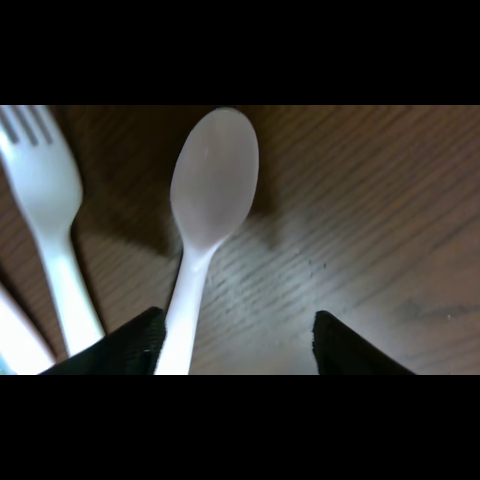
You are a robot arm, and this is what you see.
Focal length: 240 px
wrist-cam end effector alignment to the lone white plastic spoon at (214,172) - Left 0.010 m, up 0.054 m
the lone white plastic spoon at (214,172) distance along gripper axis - 0.032 m
